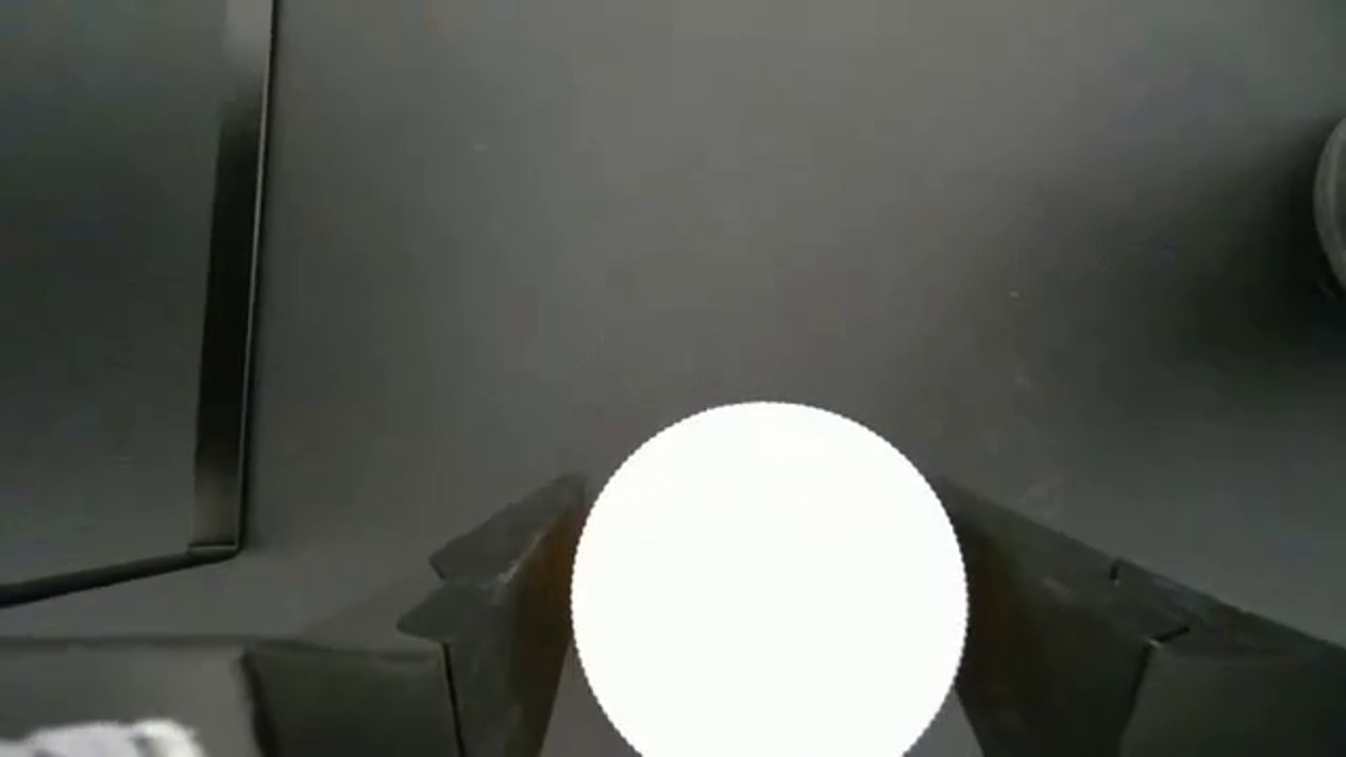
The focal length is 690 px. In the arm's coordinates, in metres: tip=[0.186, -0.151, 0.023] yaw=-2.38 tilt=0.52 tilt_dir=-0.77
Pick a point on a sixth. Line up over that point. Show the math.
Sixth: pixel (768, 579)
Going straight down, the gripper lands at: (741, 498)
Error right in the image ≈ 0.000 m
Error up in the image ≈ -0.008 m
Image right, in the arm's axes = (cos(yaw), sin(yaw)) = (cos(-2.38), sin(-2.38)) = (-0.724, -0.690)
Image up, in the arm's axes = (-sin(yaw), cos(yaw)) = (0.690, -0.724)
Move = error right × image right + error up × image up = 0.000 × (-0.724, -0.690) + (-0.008) × (0.690, -0.724) = (-0.006, 0.006) m
Goal = tip + move = (0.186, -0.151) + (-0.006, 0.006) = (0.180, -0.145) m
Length of the move = √((-0.006)² + 0.006²) = 0.008 m
Lined up already (within 0.02 m)? 0.008 < 0.02, so yes
